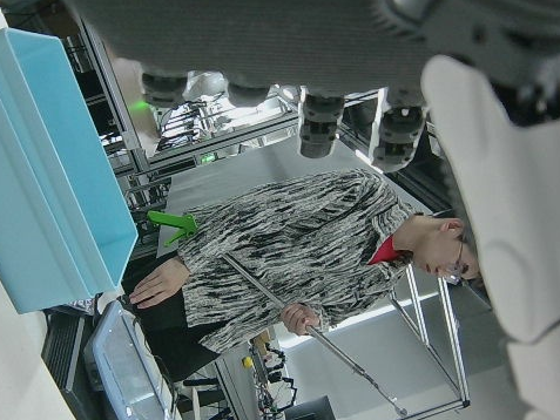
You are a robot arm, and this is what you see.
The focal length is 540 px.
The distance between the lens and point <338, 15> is 0.081 meters.
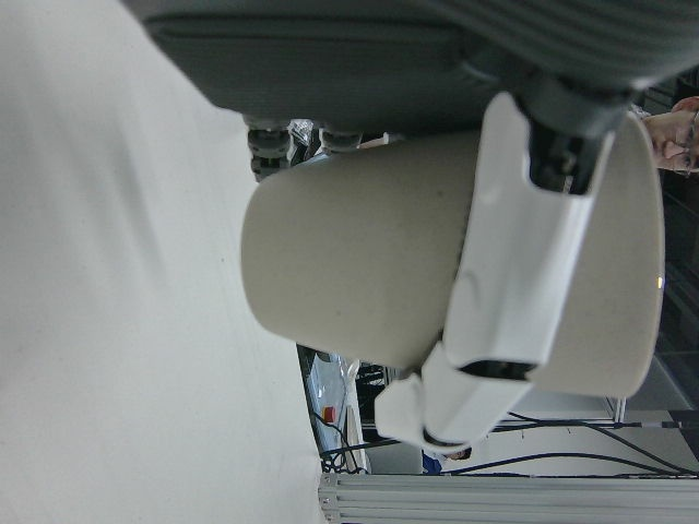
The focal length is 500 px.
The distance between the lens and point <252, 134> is 0.186 meters.
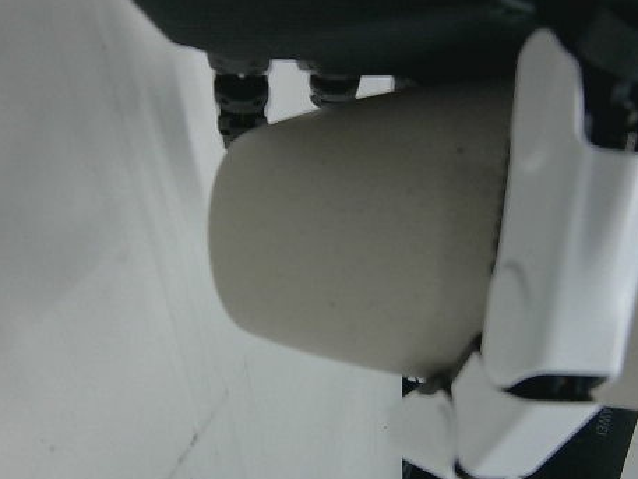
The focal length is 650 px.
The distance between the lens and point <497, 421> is 0.090 meters.
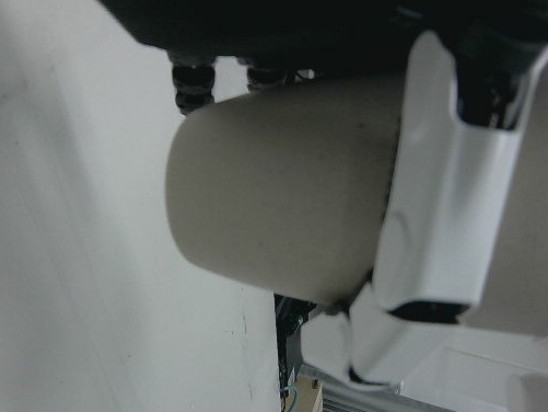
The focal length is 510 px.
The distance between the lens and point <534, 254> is 0.095 meters.
